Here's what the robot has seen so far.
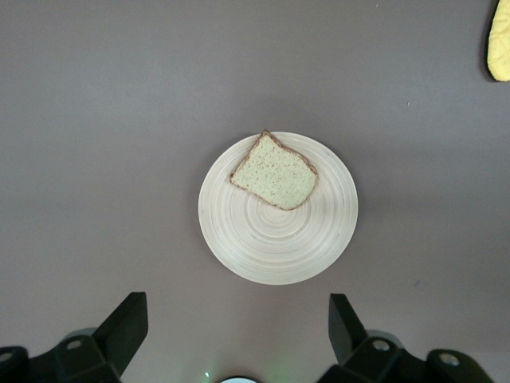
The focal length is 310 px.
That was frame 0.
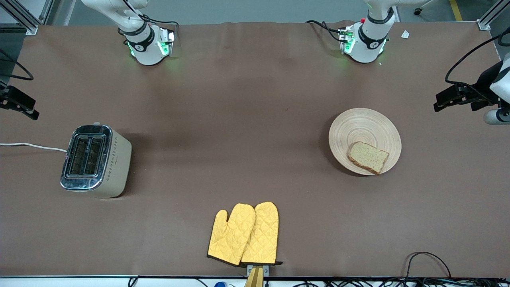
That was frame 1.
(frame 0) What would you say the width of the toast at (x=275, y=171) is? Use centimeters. 14.1
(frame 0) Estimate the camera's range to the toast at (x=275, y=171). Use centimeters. 56.4
